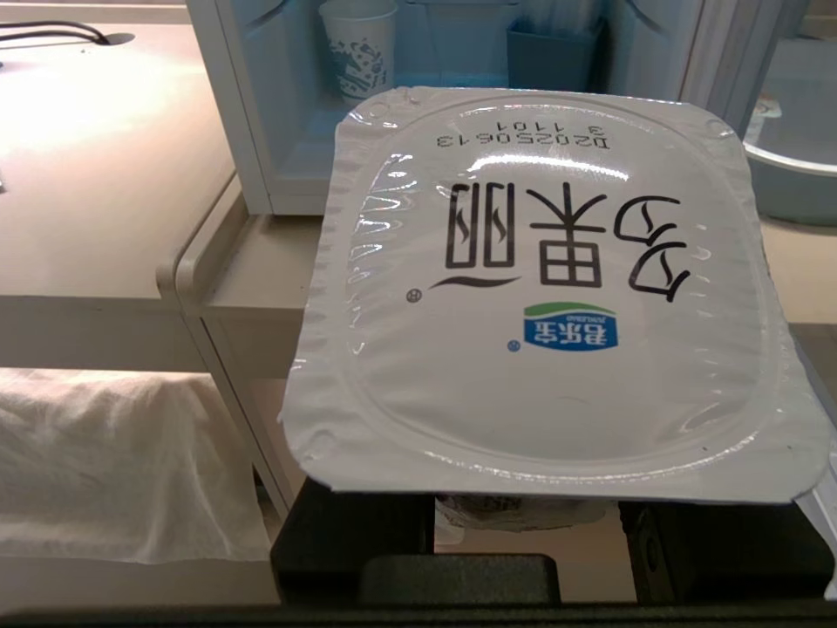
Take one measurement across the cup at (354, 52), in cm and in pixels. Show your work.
Physical size ≈ 6.0 cm
Edge pixels: (330, 52), (393, 52)
Size in the image = 393 - 330 = 63 px
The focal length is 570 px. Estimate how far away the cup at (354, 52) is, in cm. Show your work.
Depth = focal length · physical size / size in the image = 570 · 6.0 / 63 = 54.3 cm
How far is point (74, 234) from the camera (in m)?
0.510
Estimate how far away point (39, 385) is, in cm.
77.9
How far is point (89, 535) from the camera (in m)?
0.805
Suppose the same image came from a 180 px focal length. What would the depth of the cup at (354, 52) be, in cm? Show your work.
Depth = focal length · physical size / size in the image = 180 · 6.0 / 63 = 17.1 cm
